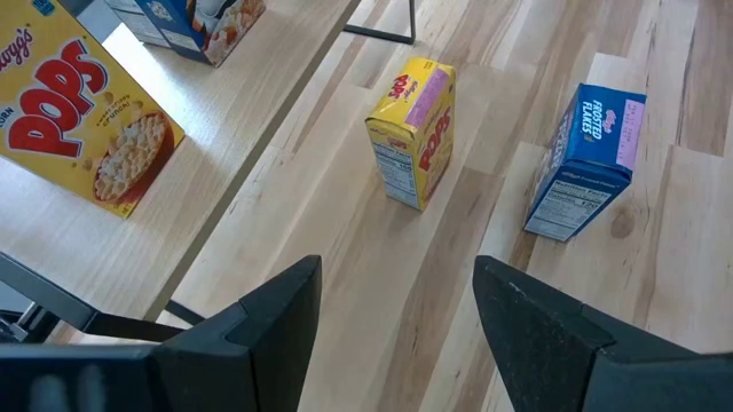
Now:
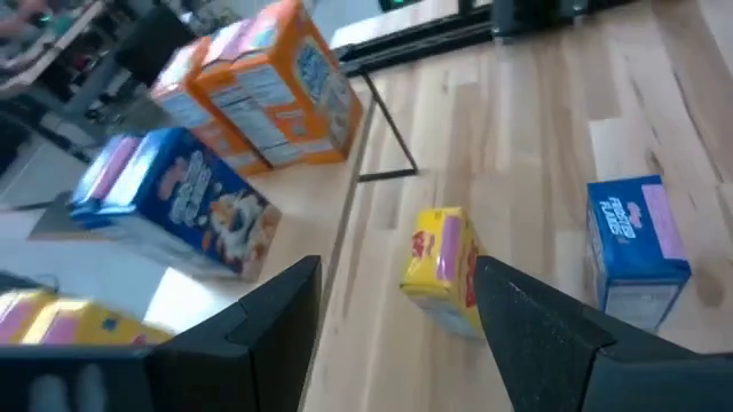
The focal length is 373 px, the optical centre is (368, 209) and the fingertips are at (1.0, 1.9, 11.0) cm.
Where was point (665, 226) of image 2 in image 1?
[630, 139]
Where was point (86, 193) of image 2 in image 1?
out of view
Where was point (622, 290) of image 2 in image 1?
[564, 187]
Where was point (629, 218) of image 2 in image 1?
[603, 122]
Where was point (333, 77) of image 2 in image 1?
out of view
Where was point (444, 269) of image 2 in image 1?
[416, 115]
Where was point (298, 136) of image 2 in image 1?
out of view
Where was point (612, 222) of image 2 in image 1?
[586, 121]
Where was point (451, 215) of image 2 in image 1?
[441, 70]
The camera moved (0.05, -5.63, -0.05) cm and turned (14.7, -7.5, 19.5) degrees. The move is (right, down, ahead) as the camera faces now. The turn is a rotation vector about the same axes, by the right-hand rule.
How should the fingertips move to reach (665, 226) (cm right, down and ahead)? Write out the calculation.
Same point in image 1: (630, 139)
Lens distortion: small
Without the rotation = (630, 139) rotated by (-14.7, 7.5, -19.5) degrees = (669, 135)
Disparity in y = 135 − 226 = -91 px
Pixels from centre = 135 − 209 = -74 px
Depth = (focal length × move down − pixels from centre × move ahead) ÷ disparity = (373 × (-5.63) − (-74) × (-0.05)) ÷ (-91) = (-2099.99 − 3.7) ÷ (-91) = -2103.69 ÷ (-91) = 23.1 cm
Right of the camera ≈ 18.7 cm
Down from the camera ≈ 1.1 cm
From the fingertips = (right, down, depth) − fingertips = (18.7, 1.1, 23.1) − (1.0, 1.9, 11.0) = (17.7, -0.8, 12.1) cm
Between the fingers? no
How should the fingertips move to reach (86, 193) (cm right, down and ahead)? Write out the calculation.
Same point in image 1: out of view, so can't triangulate
Depth by eye ≈ 25.6 cm
Right of the camera ≈ -19.7 cm
Down from the camera ≈ -1.1 cm
From the fingertips = (right, down, depth) − fingertips = (-19.7, -1.1, 25.6) − (1.0, 1.9, 11.0) = (-20.7, -3.0, 14.6) cm
Between the fingers? no
